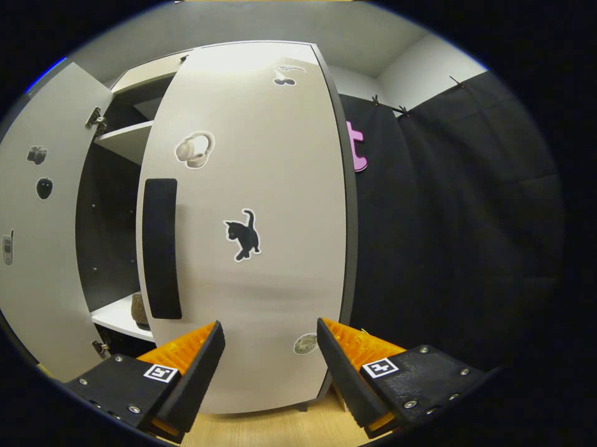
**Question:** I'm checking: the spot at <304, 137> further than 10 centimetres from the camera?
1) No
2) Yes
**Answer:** 2

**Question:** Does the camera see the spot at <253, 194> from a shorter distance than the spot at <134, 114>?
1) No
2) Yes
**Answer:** 2

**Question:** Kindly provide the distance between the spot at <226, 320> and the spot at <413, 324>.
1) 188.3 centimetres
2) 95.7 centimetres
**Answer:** 2

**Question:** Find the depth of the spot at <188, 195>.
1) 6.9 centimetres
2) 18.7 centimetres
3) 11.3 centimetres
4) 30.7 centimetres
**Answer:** 2

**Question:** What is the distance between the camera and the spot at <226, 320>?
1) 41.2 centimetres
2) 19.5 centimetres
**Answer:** 2

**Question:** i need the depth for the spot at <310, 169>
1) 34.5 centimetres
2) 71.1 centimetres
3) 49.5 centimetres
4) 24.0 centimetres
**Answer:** 4

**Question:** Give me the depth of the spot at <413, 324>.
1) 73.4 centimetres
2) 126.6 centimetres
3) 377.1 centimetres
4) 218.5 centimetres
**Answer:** 1

